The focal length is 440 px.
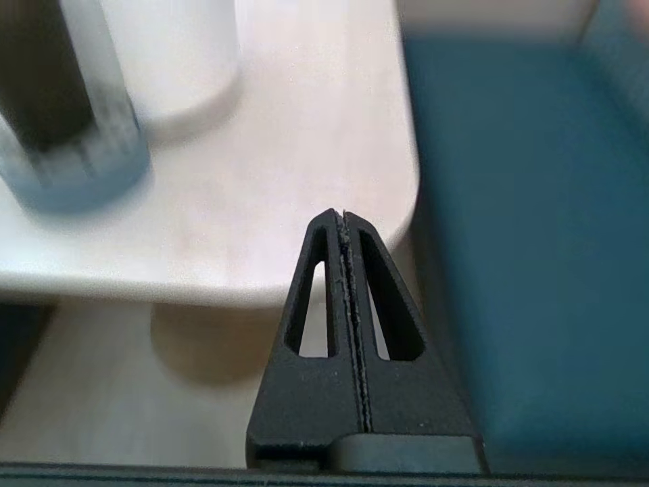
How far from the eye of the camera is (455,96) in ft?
3.475

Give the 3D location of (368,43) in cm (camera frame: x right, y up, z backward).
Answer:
(5.3, 24.9, -54.6)

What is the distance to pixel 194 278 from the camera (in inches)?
12.73

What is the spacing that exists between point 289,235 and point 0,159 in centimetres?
23.9

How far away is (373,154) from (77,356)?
96.5 cm

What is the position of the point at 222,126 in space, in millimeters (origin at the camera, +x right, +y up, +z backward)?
(-107, 122, -448)

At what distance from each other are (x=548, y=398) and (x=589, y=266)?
0.255 meters

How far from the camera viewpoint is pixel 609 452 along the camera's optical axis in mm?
600

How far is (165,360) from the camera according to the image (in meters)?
1.024

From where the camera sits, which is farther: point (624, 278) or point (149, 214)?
point (624, 278)

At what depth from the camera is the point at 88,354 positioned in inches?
40.52

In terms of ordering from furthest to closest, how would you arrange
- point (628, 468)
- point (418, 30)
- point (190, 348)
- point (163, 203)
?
point (418, 30) → point (190, 348) → point (628, 468) → point (163, 203)

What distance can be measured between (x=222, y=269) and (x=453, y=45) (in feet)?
3.728

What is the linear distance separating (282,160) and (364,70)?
178 millimetres

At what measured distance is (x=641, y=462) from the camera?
24.22 inches

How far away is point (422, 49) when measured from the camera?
1.204m

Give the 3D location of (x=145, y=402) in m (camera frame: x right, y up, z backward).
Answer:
(-0.409, -0.360, -0.961)

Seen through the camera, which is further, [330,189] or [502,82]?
[502,82]

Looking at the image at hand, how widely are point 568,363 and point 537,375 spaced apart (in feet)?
0.174

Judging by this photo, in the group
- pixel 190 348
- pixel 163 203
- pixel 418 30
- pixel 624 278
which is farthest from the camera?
pixel 418 30

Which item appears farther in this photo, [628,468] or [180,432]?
[180,432]

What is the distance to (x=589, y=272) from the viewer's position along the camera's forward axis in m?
0.734

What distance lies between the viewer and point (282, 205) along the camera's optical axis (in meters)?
0.371
